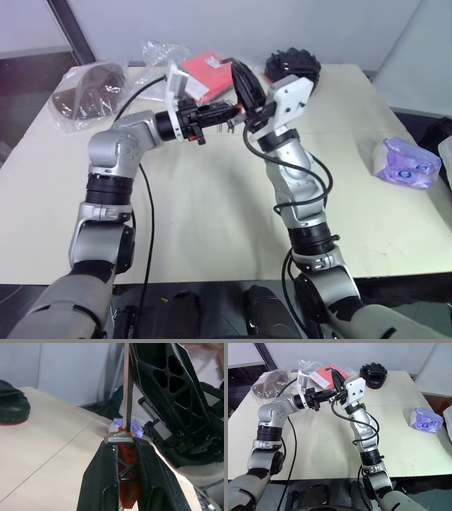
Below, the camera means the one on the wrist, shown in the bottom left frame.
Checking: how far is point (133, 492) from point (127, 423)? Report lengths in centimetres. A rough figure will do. 4 centimetres
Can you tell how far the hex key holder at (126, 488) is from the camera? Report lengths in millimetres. 75 millimetres
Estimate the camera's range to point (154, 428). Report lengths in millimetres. 113 millimetres
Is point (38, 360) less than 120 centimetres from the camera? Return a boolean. true
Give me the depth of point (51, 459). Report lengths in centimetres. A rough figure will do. 34 centimetres
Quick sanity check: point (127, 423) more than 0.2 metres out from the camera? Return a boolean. false
